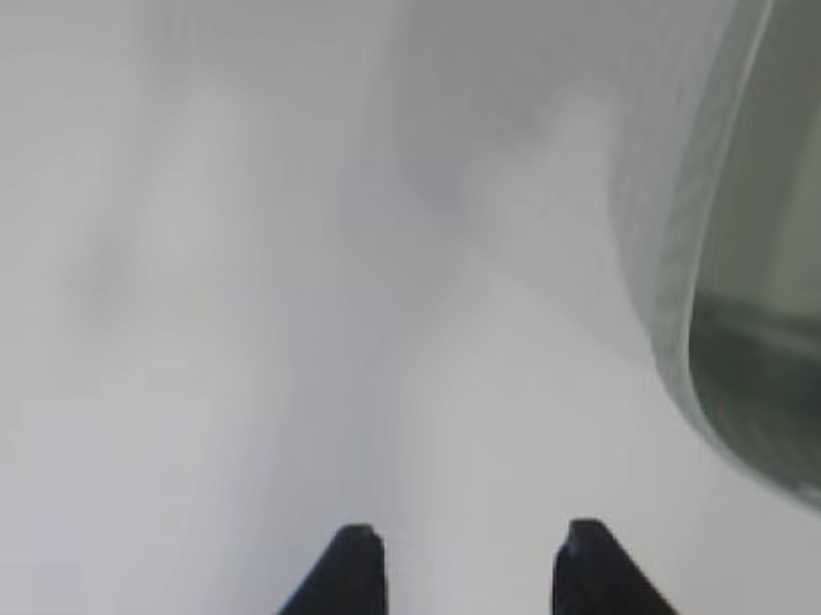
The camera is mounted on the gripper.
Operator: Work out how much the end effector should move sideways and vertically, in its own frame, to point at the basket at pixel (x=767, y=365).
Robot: 9.8 centimetres to the right; 5.8 centimetres down
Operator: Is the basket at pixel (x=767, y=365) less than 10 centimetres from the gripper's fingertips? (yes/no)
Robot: no
